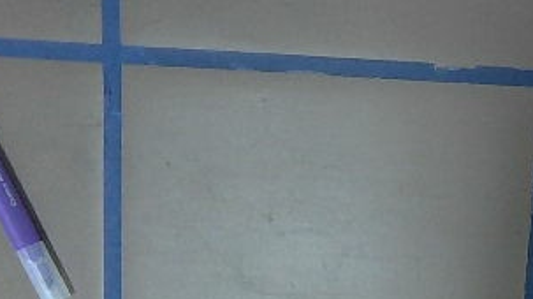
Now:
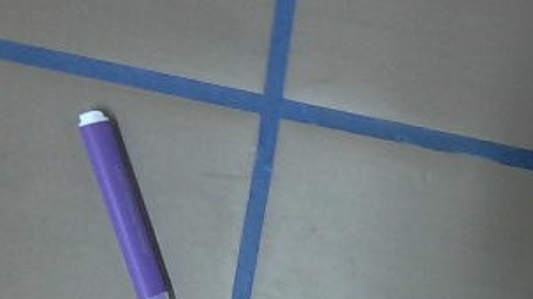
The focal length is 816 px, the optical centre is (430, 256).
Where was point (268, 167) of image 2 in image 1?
[117, 111]
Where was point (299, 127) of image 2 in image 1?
[141, 70]
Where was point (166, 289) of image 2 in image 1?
[41, 238]
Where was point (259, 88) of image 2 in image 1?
[97, 39]
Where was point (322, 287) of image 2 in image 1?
[187, 216]
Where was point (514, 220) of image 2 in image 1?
[354, 127]
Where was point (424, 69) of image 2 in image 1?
out of view
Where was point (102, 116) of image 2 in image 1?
out of view
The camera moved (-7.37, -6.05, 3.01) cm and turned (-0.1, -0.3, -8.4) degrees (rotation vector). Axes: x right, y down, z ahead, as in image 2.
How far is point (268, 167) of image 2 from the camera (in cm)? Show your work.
Match in image 1: (117, 111)
Lens distortion: small
Without the rotation = (117, 111) rotated by (0.1, 0.3, 8.4) degrees = (146, 66)
Shift in x = 146 - 268 = -122 px
Pixels from centre = 146 - 430 = -284 px
Depth = (focal length * move right - pixels from centre * move ahead) / shift = (816 * (-7.37) - (-284) * 3.01) / (-122) = (-6013.92 - (-854.84)) / (-122) = -5159.08 / (-122) = 42.3 cm
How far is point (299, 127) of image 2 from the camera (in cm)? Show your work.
Match in image 1: (141, 70)
Lens distortion: small
Without the rotation = (141, 70) rotated by (0.1, 0.3, 8.4) degrees = (176, 29)
Shift in x = 176 - 299 = -123 px
Pixels from centre = 176 - 430 = -254 px
Depth = (focal length * move right - pixels from centre * move ahead) / shift = (816 * (-7.37) - (-254) * 3.01) / (-123) = (-6013.92 - (-764.54)) / (-123) = -5249.38 / (-123) = 42.7 cm
